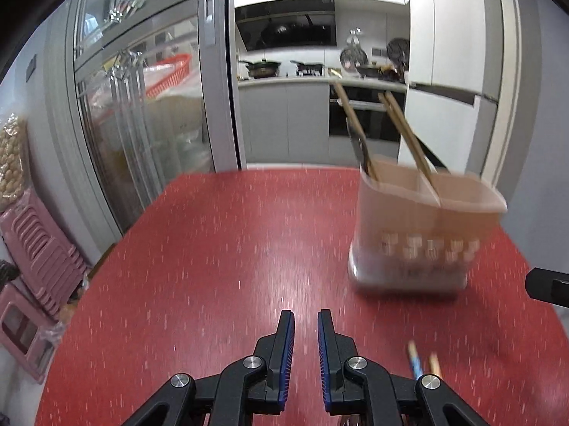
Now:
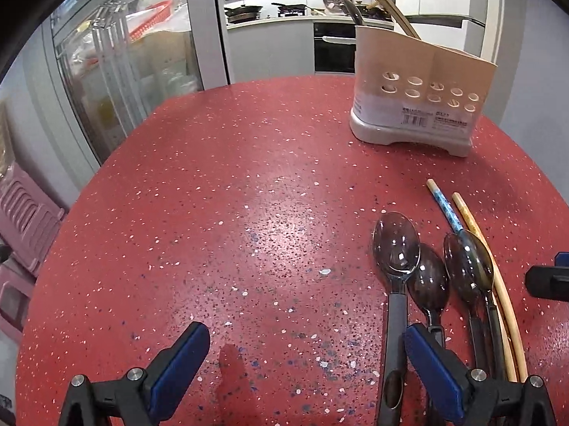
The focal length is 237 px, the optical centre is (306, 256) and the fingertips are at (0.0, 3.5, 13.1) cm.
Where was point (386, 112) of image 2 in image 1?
[381, 269]
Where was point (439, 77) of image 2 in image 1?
[440, 230]
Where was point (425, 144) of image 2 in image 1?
[417, 291]
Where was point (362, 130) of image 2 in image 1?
[356, 283]
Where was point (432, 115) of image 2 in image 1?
[428, 268]
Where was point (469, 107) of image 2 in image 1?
[469, 254]
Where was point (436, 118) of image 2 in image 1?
[432, 269]
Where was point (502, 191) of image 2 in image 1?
[486, 331]
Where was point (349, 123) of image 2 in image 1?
[347, 261]
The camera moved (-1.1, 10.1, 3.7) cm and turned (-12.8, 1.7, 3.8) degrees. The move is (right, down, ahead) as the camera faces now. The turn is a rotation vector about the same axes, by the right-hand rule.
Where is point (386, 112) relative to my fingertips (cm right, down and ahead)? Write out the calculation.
In image 1: (381, 269)
Lens distortion: too large to triangulate
Depth ~ 20.1 cm
Right of the camera ~ 8.2 cm
Down from the camera ~ -14.9 cm
Offset = (right, down, depth) - fingertips = (8.2, -14.9, 20.1) - (0.0, 3.5, 13.1) = (8.2, -18.4, 7.0) cm
Between the fingers? no
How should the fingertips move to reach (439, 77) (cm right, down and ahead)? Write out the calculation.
In image 1: (440, 230)
Lens distortion: too large to triangulate
Depth ~ 15.1 cm
Right of the camera ~ 12.7 cm
Down from the camera ~ -17.3 cm
Offset = (right, down, depth) - fingertips = (12.7, -17.3, 15.1) - (0.0, 3.5, 13.1) = (12.7, -20.8, 2.0) cm
Between the fingers? no
